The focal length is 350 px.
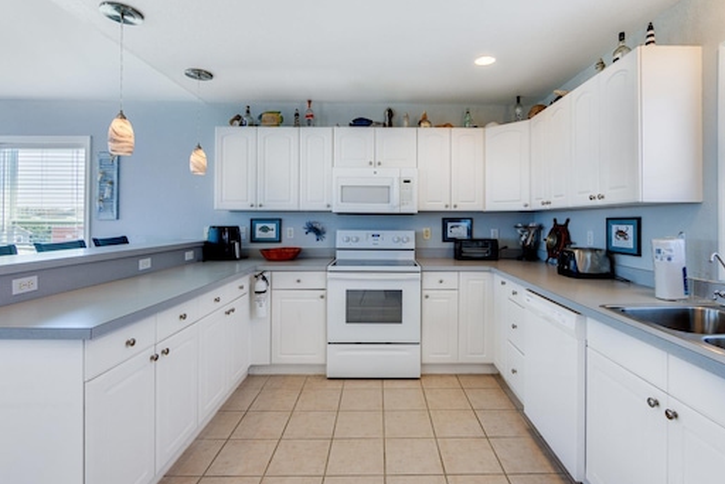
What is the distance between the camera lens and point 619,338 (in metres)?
1.33

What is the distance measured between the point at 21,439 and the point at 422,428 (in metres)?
1.84

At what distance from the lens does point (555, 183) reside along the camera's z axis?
7.99 ft

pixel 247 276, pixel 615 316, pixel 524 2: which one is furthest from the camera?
pixel 247 276

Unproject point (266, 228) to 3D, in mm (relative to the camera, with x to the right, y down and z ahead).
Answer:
(-936, -147, 3584)

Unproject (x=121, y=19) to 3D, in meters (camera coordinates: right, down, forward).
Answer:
(-1.31, -1.23, 1.94)

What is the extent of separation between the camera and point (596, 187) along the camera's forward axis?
1922 mm

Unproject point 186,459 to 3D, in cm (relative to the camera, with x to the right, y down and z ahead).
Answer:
(-93, 116, 204)

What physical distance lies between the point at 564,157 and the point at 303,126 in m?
2.30

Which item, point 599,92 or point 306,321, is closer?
point 599,92

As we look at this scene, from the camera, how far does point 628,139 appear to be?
1633mm

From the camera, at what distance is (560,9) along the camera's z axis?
173 centimetres

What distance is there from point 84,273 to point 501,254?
126 inches

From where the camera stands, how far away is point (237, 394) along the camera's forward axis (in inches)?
108

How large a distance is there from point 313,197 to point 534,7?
86.5 inches

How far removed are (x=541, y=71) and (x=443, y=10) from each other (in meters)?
1.19

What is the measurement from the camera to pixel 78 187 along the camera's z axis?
3885 mm

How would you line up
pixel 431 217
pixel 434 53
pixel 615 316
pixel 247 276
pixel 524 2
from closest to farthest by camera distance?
pixel 615 316, pixel 524 2, pixel 434 53, pixel 247 276, pixel 431 217

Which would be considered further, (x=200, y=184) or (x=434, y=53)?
(x=200, y=184)

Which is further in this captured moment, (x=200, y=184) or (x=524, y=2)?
(x=200, y=184)

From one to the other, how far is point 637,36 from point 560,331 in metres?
1.79

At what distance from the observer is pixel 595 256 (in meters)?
2.15

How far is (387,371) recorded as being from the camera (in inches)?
113
